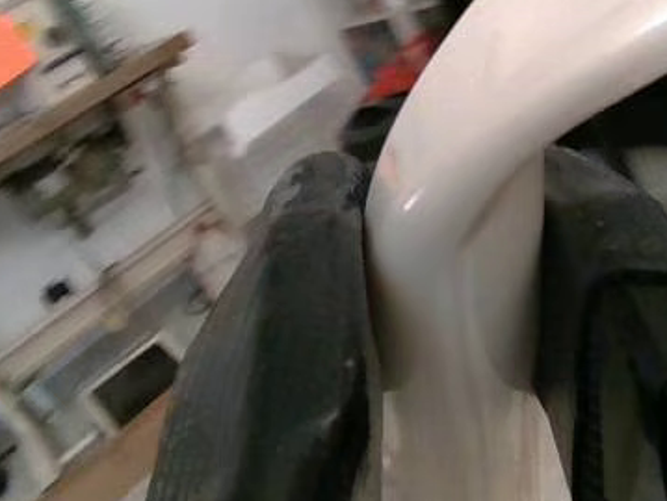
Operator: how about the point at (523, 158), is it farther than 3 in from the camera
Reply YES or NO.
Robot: NO
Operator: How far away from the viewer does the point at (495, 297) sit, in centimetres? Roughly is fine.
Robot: approximately 7 cm
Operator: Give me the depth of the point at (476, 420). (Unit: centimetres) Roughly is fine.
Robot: approximately 9 cm
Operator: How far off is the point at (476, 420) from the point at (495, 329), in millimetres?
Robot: approximately 16 mm
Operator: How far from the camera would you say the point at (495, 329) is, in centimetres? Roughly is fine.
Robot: approximately 8 cm
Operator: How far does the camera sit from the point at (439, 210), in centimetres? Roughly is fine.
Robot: approximately 7 cm
